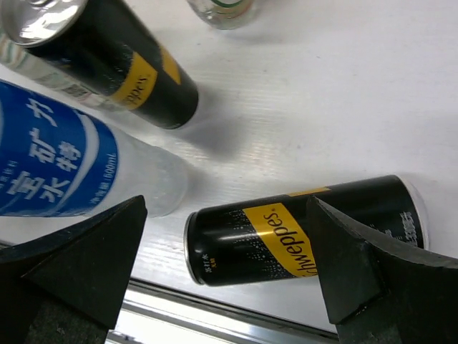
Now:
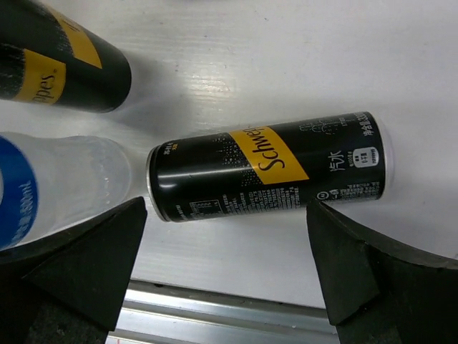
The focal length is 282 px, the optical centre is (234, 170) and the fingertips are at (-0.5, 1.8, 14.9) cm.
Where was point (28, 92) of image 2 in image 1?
[126, 89]
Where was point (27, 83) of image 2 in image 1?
[128, 80]
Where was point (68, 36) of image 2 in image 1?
[162, 52]
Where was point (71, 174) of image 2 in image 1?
[142, 165]
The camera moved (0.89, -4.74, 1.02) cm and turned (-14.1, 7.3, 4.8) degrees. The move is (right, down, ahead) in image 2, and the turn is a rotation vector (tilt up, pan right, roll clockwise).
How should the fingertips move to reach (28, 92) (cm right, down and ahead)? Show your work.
In image 1: (126, 89)
Lens distortion: small
Corrected for the turn = (126, 89) rotated by (14.1, -7.3, -4.8) degrees = (56, 11)
Shift in y = 11 - 92 = -81 px
Pixels from centre = 11 - 170 = -159 px
Depth = (focal length * move down - pixels from centre * move ahead) / shift = (282 * (-4.74) - (-159) * 1.02) / (-81) = (-1336.68 - (-162.18)) / (-81) = -1174.5 / (-81) = 14.5 cm
Right of the camera ~ -10.8 cm
Down from the camera ~ -4.1 cm
From the fingertips = (right, down, depth) - fingertips = (-10.8, -4.1, 14.5) - (-0.5, 1.8, 14.9) = (-10.3, -5.9, -0.4) cm
Is that point where the fingertips would close? no
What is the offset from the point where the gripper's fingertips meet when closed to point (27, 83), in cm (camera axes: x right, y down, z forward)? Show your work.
In image 1: (128, 80)
Lens distortion: small
Corrected for the turn = (128, 80) rotated by (14.1, -7.3, -4.8) degrees = (56, -1)
Shift in y = -1 - 83 = -84 px
Pixels from centre = -1 - 170 = -171 px
Depth = (focal length * move down - pixels from centre * move ahead) / shift = (282 * (-4.74) - (-171) * 1.02) / (-84) = (-1336.68 - (-174.42)) / (-84) = -1162.26 / (-84) = 13.8 cm
Right of the camera ~ -10.3 cm
Down from the camera ~ -4.3 cm
From the fingertips = (right, down, depth) - fingertips = (-10.3, -4.3, 13.8) - (-0.5, 1.8, 14.9) = (-9.8, -6.1, -1.1) cm
Is that point where the fingertips would close? no
